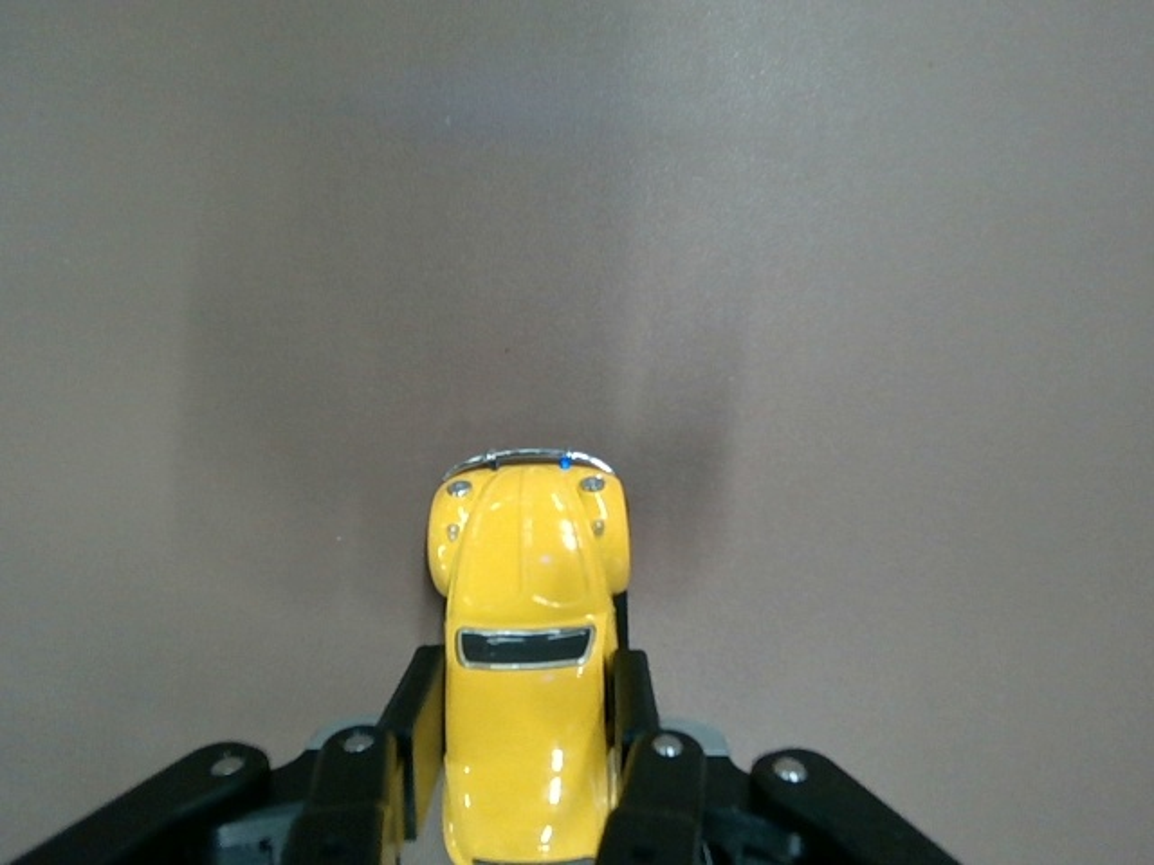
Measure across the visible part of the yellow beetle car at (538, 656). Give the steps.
True size: about 3.5 cm
Edges: (448, 656), (612, 656)
Apparent size = 612 - 448 = 164 px
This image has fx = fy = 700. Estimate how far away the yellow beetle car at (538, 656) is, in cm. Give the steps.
Depth = focal length * true size / apparent size = 700 * 3.5 / 164 = 14.9 cm
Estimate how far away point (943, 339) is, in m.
0.175
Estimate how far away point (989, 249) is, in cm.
17.5
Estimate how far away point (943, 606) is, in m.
0.176
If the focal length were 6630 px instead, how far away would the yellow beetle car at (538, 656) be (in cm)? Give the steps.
Depth = focal length * true size / apparent size = 6630 * 3.5 / 164 = 141.5 cm
